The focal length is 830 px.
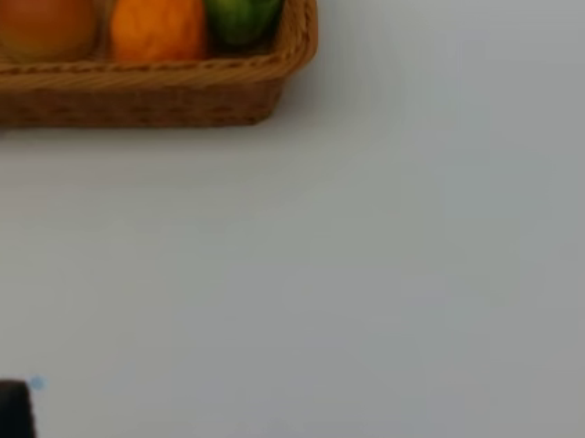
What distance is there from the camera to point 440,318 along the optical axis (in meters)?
0.441

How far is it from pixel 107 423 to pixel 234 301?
0.296 feet

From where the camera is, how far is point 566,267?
0.461 metres

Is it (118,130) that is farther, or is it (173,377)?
(118,130)

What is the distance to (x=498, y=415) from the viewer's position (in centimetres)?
40.4

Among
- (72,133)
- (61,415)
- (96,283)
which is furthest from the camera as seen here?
(72,133)

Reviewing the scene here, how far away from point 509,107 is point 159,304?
26.6 centimetres

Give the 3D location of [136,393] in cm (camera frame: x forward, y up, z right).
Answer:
(41.7, -8.6, -7.7)

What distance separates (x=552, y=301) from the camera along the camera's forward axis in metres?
0.446

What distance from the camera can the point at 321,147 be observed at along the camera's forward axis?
20.88 inches

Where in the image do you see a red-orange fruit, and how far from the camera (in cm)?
(43, 11), 53.3 cm

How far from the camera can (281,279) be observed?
1.511 feet

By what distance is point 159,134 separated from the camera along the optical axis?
1.777 ft

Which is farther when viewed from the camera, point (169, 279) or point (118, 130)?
point (118, 130)

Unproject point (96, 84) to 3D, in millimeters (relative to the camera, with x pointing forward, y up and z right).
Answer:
(476, 76, -111)

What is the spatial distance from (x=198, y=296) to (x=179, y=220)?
0.057 m

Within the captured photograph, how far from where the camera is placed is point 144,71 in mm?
483

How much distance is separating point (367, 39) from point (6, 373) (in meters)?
0.338

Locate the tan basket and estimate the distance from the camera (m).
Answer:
[79,100], 0.504 m
